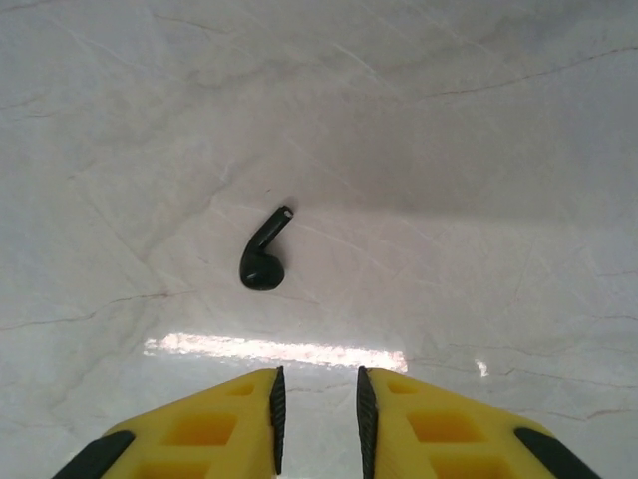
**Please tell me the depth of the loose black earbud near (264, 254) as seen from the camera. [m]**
0.143 metres

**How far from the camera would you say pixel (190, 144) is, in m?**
0.142 metres

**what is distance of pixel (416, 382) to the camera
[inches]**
3.1 inches

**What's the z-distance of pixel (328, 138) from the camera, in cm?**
13.5 centimetres

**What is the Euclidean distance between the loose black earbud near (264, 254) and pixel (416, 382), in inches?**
3.1 inches

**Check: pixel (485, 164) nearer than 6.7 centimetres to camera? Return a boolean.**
false

